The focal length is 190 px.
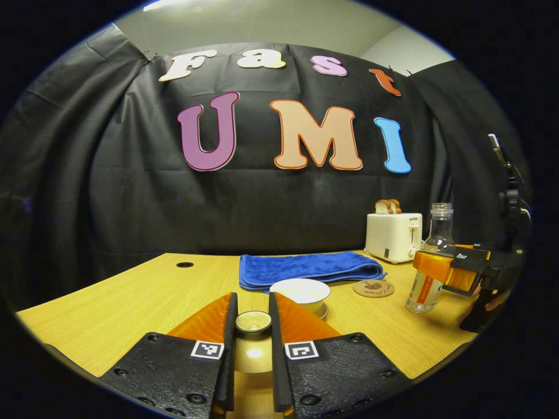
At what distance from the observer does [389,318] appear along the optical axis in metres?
0.197

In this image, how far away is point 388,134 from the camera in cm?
66.0

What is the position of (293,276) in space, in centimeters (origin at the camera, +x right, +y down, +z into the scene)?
(3.2, 15.1, 35.2)

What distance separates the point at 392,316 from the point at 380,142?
0.718 metres

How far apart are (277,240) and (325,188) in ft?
0.870

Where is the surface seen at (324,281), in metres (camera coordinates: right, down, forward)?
(0.094, 0.162, 0.344)

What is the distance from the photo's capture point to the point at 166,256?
0.541 metres

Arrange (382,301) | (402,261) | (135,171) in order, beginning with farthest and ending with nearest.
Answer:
(135,171) → (402,261) → (382,301)

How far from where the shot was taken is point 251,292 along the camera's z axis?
0.328m

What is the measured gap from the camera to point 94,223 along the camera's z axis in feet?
1.282

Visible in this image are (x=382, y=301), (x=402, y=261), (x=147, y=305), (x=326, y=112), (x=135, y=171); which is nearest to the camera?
(x=147, y=305)

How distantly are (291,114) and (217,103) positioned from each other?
263 millimetres

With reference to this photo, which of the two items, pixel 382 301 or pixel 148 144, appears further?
pixel 148 144

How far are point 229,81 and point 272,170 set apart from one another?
1.616 ft

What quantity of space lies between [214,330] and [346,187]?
25.47 inches

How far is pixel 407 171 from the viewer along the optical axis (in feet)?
2.198

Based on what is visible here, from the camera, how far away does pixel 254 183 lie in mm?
610

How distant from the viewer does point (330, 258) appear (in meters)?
0.458

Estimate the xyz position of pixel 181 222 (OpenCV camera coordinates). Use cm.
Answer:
(-34.8, 5.3, 59.7)

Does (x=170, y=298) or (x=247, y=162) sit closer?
(x=170, y=298)

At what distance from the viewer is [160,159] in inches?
22.42

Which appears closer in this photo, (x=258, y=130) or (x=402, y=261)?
(x=402, y=261)

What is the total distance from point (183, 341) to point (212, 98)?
80.4cm
